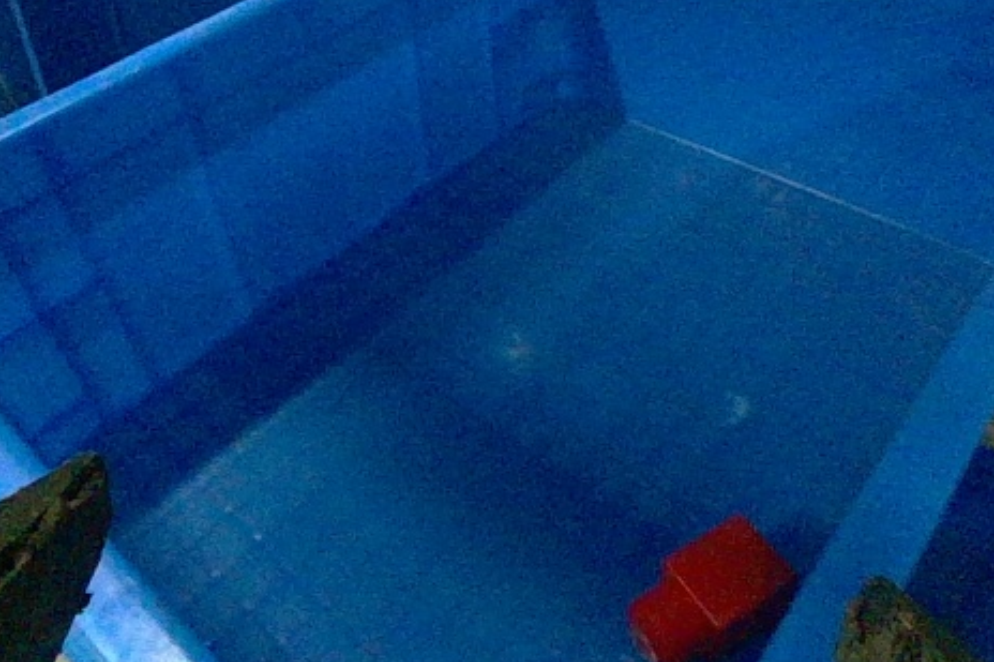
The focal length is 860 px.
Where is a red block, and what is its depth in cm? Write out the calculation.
Pixel: (712, 592)
Opposite edges: (636, 645), (777, 551)
Apparent span = sqrt((777 - 636)^2 + (645 - 551)^2) = 169 px
Actual span ≈ 6.3 cm
Distance from the camera = focal length * actual span / apparent span = 860 * 6.3 / 169 = 32.1 cm
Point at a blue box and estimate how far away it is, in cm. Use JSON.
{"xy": [283, 159], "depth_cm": 43.0}
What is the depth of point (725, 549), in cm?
32.3
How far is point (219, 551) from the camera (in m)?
0.37
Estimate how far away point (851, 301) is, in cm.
44.8
